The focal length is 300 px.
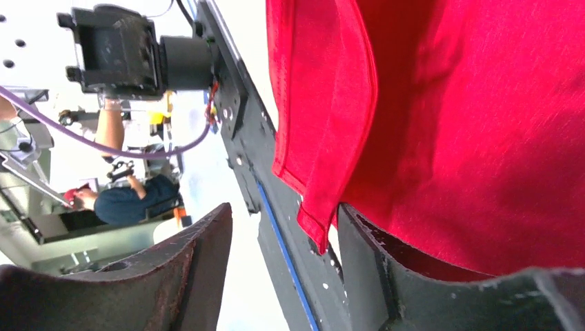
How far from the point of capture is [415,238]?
142 mm

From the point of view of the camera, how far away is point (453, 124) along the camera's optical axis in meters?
0.118

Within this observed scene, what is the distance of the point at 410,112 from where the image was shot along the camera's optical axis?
13.5 centimetres

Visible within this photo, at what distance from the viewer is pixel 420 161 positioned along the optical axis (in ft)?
0.441

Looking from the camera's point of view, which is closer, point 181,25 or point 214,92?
point 214,92

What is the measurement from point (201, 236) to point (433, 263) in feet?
0.228

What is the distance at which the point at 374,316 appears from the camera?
84 mm

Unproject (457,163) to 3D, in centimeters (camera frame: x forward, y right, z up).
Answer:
(11.9, 6.6, 0.2)

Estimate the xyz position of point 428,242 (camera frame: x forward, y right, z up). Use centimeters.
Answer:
(13.6, 6.2, -3.4)

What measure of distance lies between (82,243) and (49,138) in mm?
5179

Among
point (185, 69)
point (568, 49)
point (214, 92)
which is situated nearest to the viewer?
point (568, 49)

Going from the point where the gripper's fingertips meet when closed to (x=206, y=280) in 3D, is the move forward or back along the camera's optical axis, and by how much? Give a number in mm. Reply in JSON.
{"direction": "back", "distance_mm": 50}

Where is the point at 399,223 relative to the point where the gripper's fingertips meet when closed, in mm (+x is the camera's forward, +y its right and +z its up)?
(1, 57, -7)

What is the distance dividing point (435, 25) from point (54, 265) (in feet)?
20.210

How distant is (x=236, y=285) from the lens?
0.442 meters

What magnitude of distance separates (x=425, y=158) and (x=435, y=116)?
0.019 metres

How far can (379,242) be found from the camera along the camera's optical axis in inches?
3.70

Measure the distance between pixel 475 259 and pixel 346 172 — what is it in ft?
0.213

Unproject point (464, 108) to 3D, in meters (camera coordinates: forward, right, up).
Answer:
(0.114, 0.066, 0.023)

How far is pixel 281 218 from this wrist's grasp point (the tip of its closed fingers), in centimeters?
12.6

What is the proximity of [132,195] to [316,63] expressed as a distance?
2650mm

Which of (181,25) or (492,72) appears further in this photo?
(181,25)

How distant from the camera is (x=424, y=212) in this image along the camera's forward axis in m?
0.136

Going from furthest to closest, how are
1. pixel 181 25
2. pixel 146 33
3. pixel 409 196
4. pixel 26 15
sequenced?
pixel 181 25
pixel 146 33
pixel 26 15
pixel 409 196

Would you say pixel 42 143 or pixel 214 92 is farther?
pixel 42 143

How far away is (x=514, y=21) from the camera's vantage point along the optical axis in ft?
0.311

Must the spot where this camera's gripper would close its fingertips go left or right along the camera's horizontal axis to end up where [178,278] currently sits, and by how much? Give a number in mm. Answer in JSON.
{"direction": "left", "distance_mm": 25}
